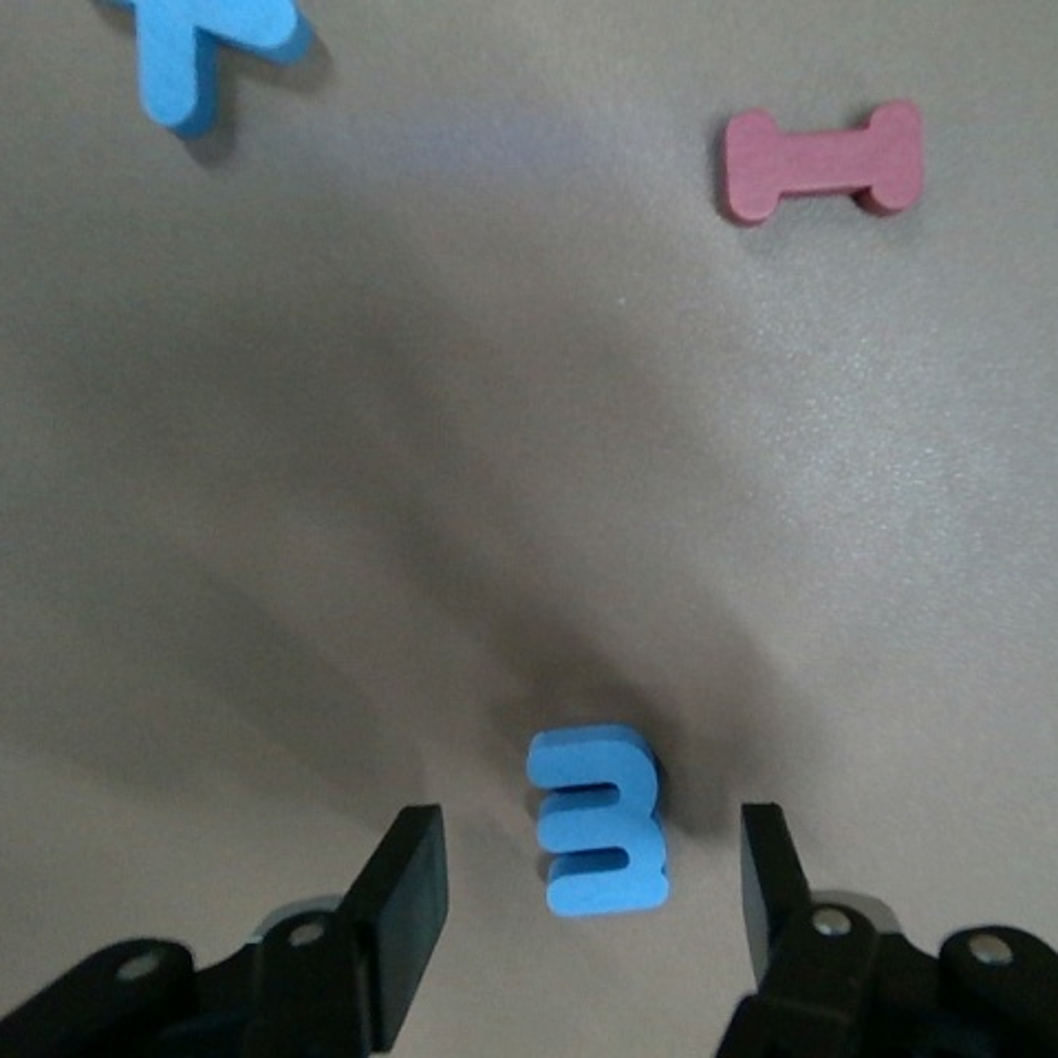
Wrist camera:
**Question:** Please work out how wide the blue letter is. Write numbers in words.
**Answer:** twenty-two millimetres

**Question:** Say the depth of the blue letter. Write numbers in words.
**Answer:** one hundred fifty-seven millimetres

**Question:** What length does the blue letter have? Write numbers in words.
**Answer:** thirty-seven millimetres

